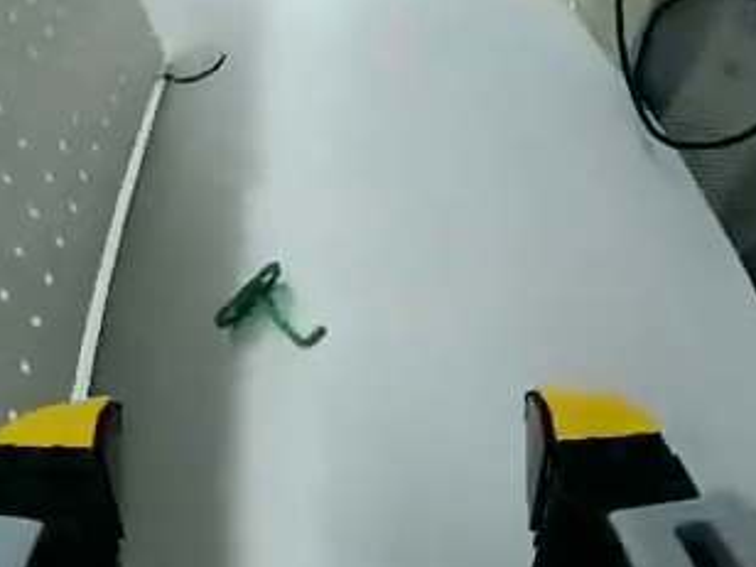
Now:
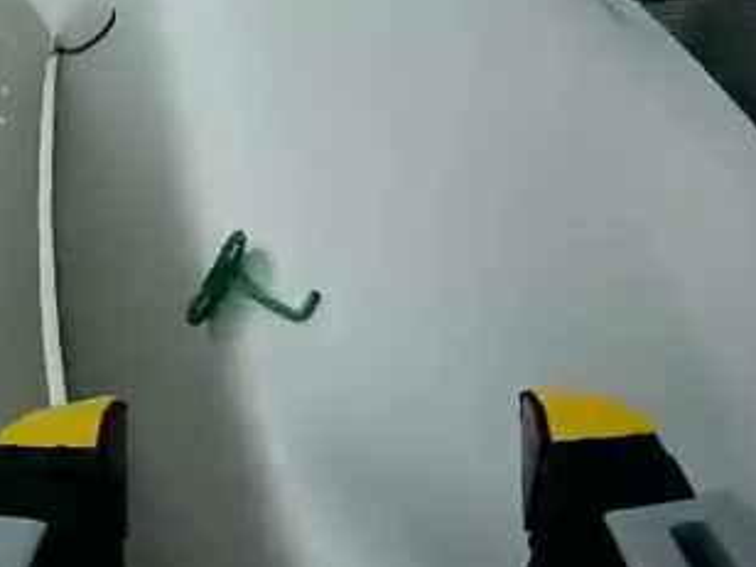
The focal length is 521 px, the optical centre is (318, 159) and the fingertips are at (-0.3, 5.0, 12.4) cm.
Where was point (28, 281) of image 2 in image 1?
[84, 285]
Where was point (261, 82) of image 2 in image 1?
[331, 146]
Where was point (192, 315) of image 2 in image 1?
[219, 319]
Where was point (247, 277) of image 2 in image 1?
[272, 302]
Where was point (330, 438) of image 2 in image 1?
[320, 459]
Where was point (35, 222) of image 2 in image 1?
[106, 231]
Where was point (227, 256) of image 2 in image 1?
[260, 280]
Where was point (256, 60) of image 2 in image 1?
[332, 126]
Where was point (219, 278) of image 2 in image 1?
[248, 295]
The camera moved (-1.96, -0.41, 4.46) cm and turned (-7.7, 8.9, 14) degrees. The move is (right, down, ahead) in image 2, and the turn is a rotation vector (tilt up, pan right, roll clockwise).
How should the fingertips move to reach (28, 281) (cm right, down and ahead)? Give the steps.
Match in image 1: (84, 285)
Lens distortion: too large to triangulate
Depth by eye ≈ 22.9 cm
Right of the camera ≈ -14.7 cm
Down from the camera ≈ 6.1 cm
From the fingertips = (right, down, depth) - fingertips = (-14.7, 6.1, 22.9) - (-0.3, 5.0, 12.4) = (-14.4, 1.1, 10.5) cm
Would closing now pinch that exact spot? no
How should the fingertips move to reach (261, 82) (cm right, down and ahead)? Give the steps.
Match in image 1: (331, 146)
Lens distortion: small
With the camera's turn undone = (331, 146) rotated by (7.7, -8.9, -14) degrees = (238, 83)
Disparity in x = 238 - 261 = -23 px
Pixels from centre = 238 - 318 = -80 px
Depth = (focal length × move right - pixels from centre × move ahead) / disparity = (521 × (-1.96) - (-80) × 4.46) / (-23) = (-1021.16 - (-356.8)) / (-23) = -664.36 / (-23) = 28.9 cm
Right of the camera ≈ -3.2 cm
Down from the camera ≈ -4.4 cm
From the fingertips = (right, down, depth) - fingertips = (-3.2, -4.4, 28.9) - (-0.3, 5.0, 12.4) = (-2.9, -9.4, 16.5) cm
Would closing now pinch that exact spot? no
